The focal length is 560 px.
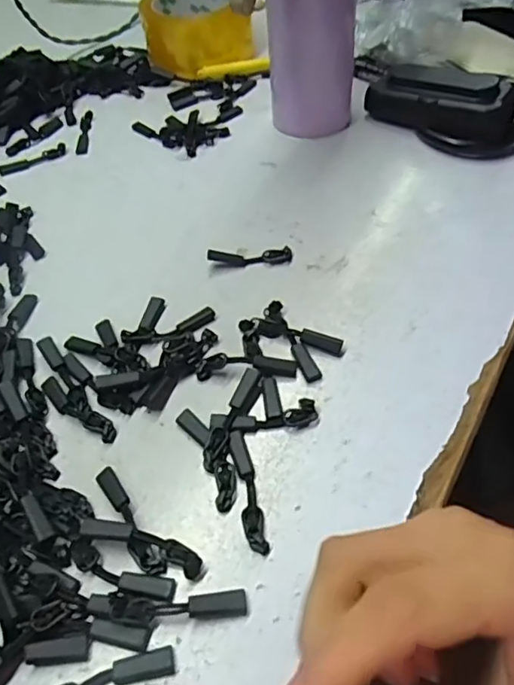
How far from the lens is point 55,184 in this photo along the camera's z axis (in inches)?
16.87

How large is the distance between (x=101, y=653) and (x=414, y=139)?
1.273ft

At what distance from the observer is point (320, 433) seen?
285mm

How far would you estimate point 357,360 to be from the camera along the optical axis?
1.017ft

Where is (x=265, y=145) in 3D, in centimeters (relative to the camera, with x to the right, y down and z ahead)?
(0.7, -15.8, 43.9)

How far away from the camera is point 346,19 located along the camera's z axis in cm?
39.1

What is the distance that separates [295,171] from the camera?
417 millimetres

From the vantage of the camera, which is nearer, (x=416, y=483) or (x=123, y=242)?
(x=416, y=483)

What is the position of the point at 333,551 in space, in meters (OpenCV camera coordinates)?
(0.024, 0.066, 0.182)

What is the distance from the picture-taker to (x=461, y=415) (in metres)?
0.286

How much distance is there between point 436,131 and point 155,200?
0.214 metres

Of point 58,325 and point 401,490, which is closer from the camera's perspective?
point 401,490

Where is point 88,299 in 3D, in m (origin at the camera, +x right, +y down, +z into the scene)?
(-0.107, -0.027, 0.349)

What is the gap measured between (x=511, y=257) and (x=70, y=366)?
0.273 metres

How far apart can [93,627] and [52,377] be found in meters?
0.132

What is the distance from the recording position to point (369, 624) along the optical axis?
6.18 inches

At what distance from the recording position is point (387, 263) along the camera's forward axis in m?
0.350

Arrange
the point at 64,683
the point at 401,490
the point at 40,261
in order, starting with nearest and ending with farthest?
the point at 64,683
the point at 401,490
the point at 40,261

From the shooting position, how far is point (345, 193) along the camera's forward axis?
1.301ft

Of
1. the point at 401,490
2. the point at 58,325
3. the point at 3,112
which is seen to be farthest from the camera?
the point at 3,112

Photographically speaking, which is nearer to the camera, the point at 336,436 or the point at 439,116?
the point at 336,436

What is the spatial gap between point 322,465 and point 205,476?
0.187 feet

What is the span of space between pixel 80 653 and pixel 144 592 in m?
0.032
